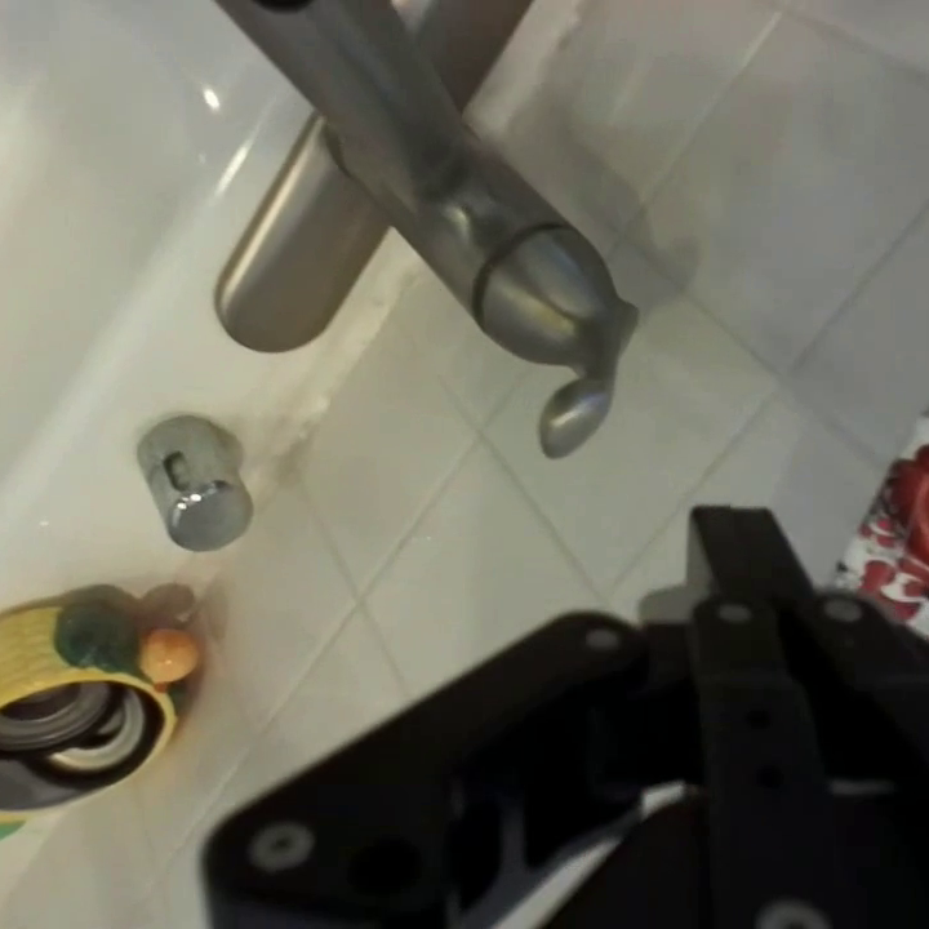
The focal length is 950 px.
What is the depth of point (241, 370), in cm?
50.4
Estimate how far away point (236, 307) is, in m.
0.475
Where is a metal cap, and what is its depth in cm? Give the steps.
Location: (203, 496)
Opposite edges: (154, 500), (242, 461)
Span in the image = sqrt((242 - 154)^2 + (500 - 461)^2) = 96 px
Physical span: about 4.6 cm
Depth = focal length * physical span / span in the image = 950 * 4.6 / 96 = 45.5 cm
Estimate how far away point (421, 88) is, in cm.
26.4
